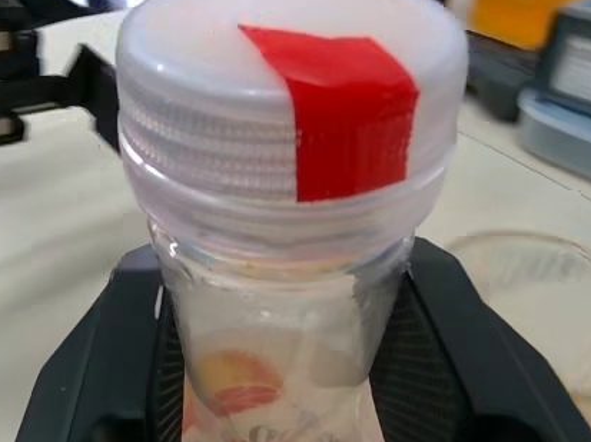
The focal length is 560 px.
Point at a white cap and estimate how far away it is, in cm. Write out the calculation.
Pixel: (209, 133)
Opposite edges: (120, 107), (457, 107)
Size in the image = 457 − 120 = 337 px
Actual size ≈ 3.6 cm
Depth = focal length × actual size ÷ size in the image = 560 × 3.6 ÷ 337 = 6.0 cm
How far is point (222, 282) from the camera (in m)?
0.066
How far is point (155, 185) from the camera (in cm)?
6.2
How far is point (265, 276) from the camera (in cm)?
6.3
